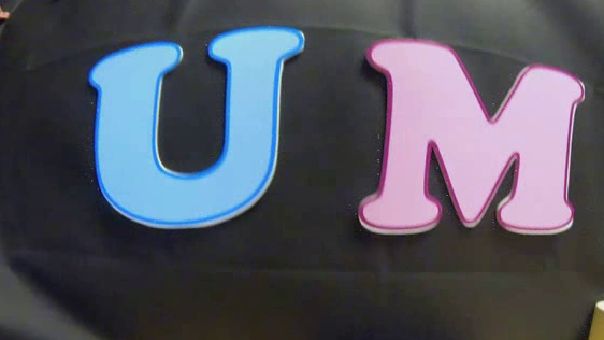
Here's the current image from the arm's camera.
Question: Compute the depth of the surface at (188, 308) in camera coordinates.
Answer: About 490 mm

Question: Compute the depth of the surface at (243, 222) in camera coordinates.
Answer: About 460 mm

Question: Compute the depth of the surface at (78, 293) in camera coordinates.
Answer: About 494 mm

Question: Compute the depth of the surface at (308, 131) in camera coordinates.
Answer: About 450 mm

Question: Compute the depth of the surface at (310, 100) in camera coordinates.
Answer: About 451 mm

